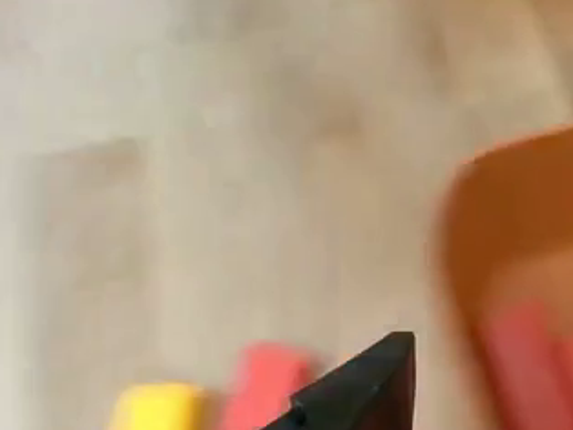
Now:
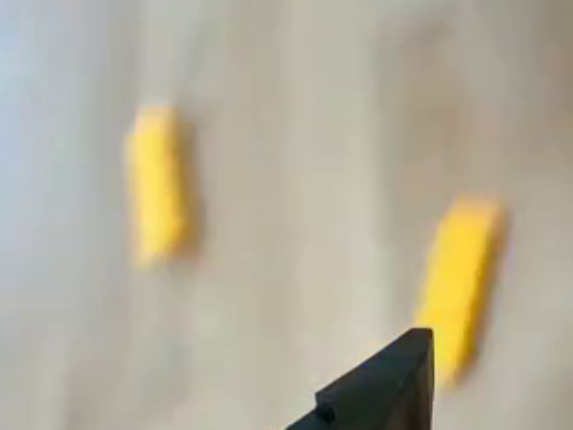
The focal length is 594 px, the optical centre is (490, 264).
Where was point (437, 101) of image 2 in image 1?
[113, 235]
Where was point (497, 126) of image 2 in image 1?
[193, 264]
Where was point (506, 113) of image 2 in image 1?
[205, 248]
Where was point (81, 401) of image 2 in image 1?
out of view
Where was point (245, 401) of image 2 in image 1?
out of view
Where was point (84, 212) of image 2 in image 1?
out of view
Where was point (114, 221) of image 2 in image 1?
out of view
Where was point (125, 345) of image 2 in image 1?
out of view
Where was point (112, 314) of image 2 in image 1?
out of view
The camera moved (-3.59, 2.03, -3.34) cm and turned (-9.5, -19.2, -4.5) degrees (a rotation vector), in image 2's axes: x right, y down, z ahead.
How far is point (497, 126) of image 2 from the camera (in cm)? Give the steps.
Match in image 1: (193, 264)
Lens distortion: small
Corrected for the turn = (193, 264) rotated by (9.5, 19.2, 4.5) degrees = (415, 155)
Shift in x = 415 − 497 = -82 px
Pixels from centre = 415 − 490 = -75 px
Depth = (focal length × move right − pixels from centre × move ahead) ÷ shift = (594 × (-3.59) − (-75) × (-3.34)) ÷ (-82) = (-2132.46 − 250.5) ÷ (-82) = -2382.96 ÷ (-82) = 29.1 cm
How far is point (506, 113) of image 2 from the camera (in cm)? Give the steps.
Match in image 1: (205, 248)
Lens distortion: small
Corrected for the turn = (205, 248) rotated by (9.5, 19.2, 4.5) degrees = (426, 140)
Shift in x = 426 − 506 = -80 px
Pixels from centre = 426 − 490 = -64 px
Depth = (focal length × move right − pixels from centre × move ahead) ÷ shift = (594 × (-3.59) − (-64) × (-3.34)) ÷ (-80) = (-2132.46 − 213.76) ÷ (-80) = -2346.22 ÷ (-80) = 29.3 cm
